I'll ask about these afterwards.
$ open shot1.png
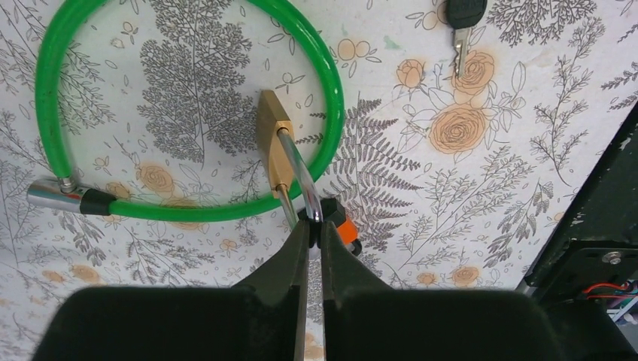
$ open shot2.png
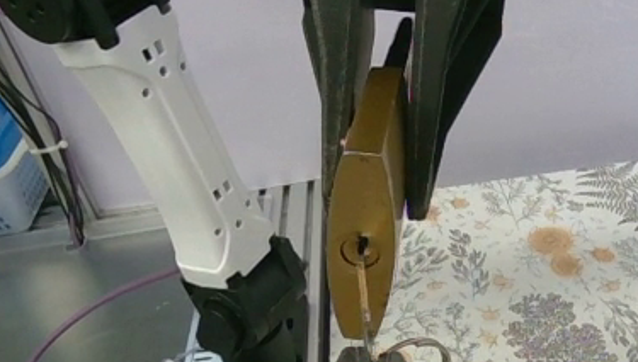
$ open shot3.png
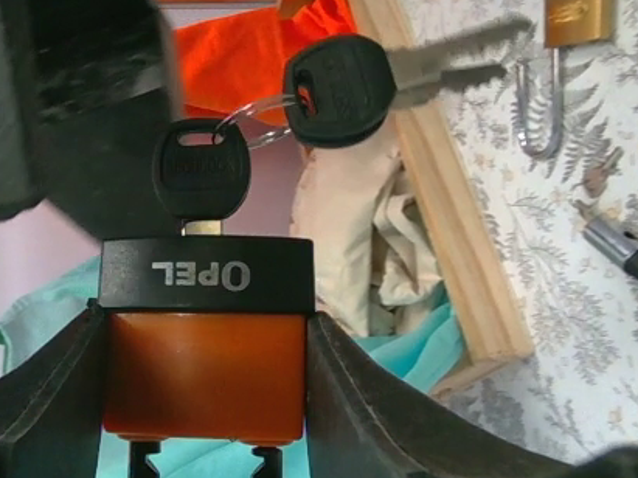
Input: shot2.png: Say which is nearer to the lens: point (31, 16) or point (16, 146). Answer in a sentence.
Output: Of point (31, 16) and point (16, 146), the lower depth value goes to point (31, 16).
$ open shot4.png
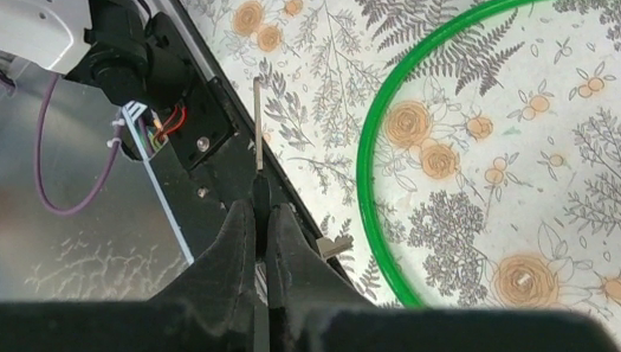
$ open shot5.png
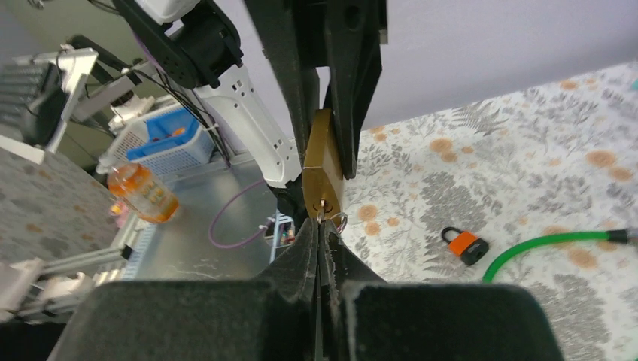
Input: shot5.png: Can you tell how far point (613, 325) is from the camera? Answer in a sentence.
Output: The camera sees point (613, 325) at a depth of 38.7 cm.
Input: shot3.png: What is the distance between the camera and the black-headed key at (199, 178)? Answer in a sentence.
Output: The camera is separated from the black-headed key at (199, 178) by 14.6 cm.
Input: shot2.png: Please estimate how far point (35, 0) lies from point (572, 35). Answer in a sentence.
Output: A straight line from point (35, 0) to point (572, 35) would be 56.2 cm long.
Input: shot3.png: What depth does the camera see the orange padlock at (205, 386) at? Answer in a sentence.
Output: The z-distance from the camera to the orange padlock at (205, 386) is 12.9 cm.
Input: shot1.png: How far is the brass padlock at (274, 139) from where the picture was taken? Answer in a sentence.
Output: Looking through the camera, the brass padlock at (274, 139) is about 17.8 cm away.
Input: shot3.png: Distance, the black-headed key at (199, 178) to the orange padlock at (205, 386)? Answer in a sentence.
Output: The real-world distance between the black-headed key at (199, 178) and the orange padlock at (205, 386) is approximately 4.6 cm.
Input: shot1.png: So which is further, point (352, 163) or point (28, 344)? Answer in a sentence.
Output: Of point (352, 163) and point (28, 344), the one with the larger depth is point (28, 344).
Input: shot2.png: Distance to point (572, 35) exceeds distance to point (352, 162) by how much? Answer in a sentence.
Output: Behind point (352, 162), at a greater camera distance, sits point (572, 35), by 62.9 cm.
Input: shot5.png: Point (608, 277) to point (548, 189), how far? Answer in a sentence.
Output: A straight line from point (608, 277) to point (548, 189) would be 16.1 cm long.
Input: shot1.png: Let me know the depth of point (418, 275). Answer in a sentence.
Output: Relative to the camera, point (418, 275) sits at a depth of 33.4 cm.
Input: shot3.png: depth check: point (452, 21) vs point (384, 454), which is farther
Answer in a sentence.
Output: Looking at point (452, 21) and point (384, 454), the one further back is point (452, 21).
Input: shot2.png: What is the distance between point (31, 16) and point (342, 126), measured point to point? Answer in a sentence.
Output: Measured in 3D, the distance from point (31, 16) to point (342, 126) is 31.0 cm.
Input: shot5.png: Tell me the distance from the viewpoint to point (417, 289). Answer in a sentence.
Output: In camera coordinates, point (417, 289) has a depth of 3.3 cm.
